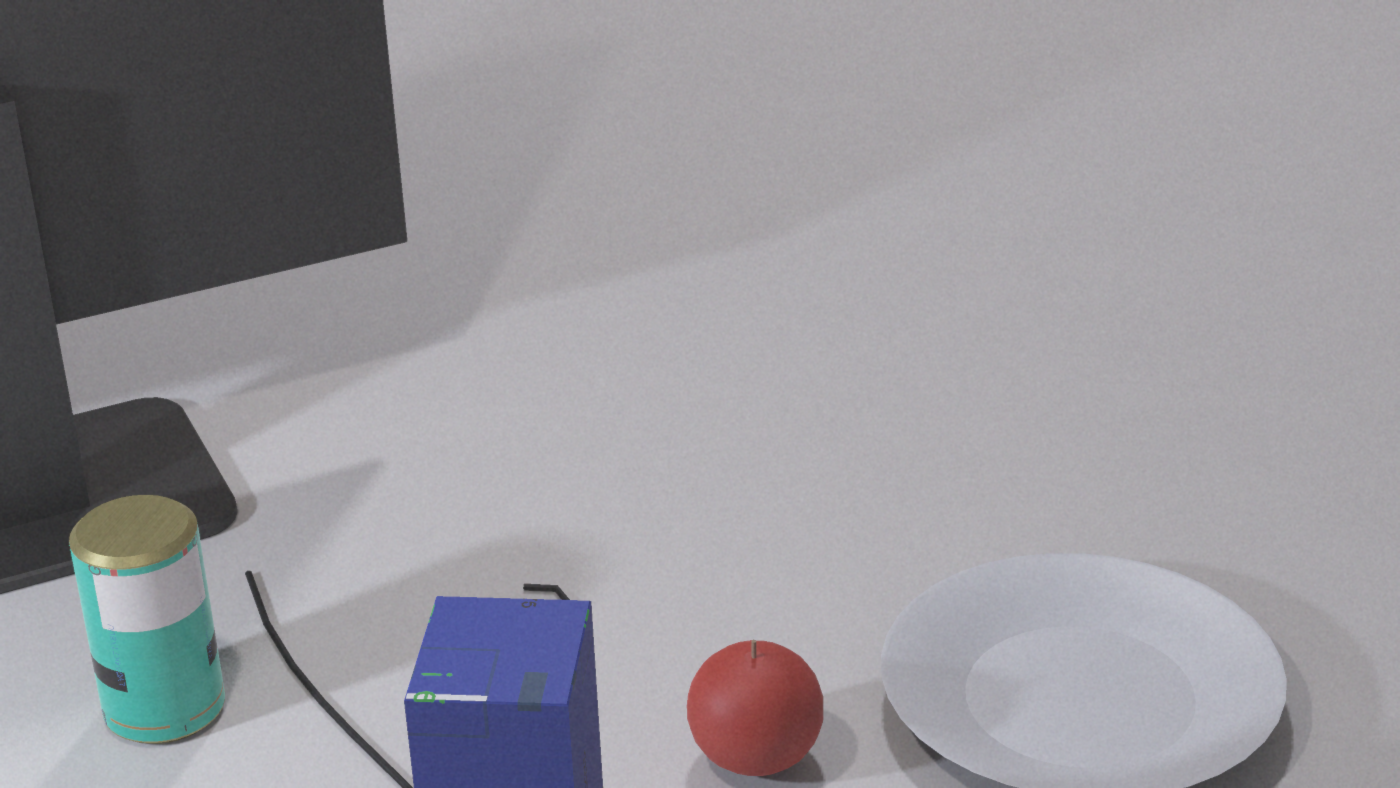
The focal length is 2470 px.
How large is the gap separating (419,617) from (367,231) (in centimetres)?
26.3

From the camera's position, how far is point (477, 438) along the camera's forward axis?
1.584 m

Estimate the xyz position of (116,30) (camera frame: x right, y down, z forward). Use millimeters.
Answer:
(-332, -207, 1407)

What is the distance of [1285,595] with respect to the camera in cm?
141.2

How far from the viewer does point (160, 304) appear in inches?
68.94

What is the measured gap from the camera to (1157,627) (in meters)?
1.376

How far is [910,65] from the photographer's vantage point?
2074mm

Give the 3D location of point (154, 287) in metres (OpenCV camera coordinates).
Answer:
(-0.329, -0.064, 1.491)

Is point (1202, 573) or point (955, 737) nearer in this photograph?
point (955, 737)

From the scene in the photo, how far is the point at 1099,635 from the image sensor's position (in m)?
1.378

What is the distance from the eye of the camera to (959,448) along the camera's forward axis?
1557 millimetres

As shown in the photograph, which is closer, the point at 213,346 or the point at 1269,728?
the point at 1269,728

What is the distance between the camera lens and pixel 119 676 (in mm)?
1301

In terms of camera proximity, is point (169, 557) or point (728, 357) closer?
point (169, 557)

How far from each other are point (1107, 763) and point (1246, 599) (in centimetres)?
17.8

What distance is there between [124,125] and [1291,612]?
28.60 inches

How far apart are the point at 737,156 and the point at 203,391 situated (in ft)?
1.627
